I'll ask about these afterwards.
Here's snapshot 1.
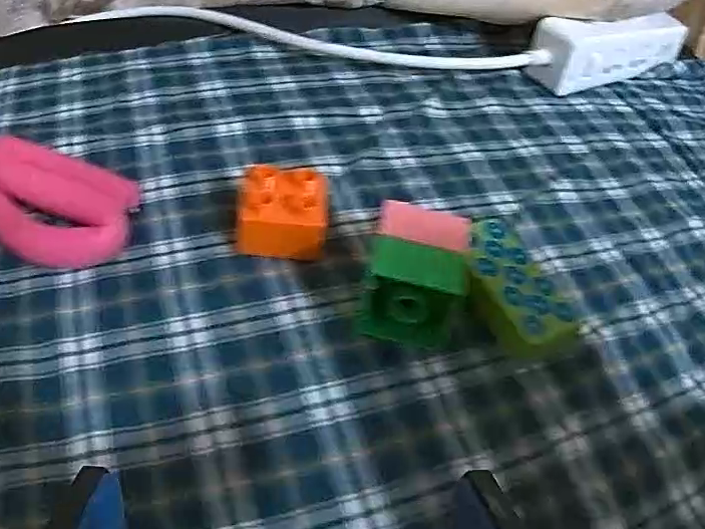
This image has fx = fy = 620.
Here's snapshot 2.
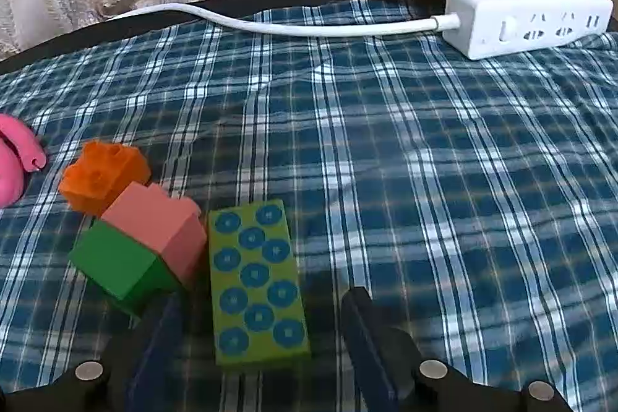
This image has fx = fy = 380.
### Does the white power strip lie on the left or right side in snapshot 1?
Right.

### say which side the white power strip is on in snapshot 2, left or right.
Right.

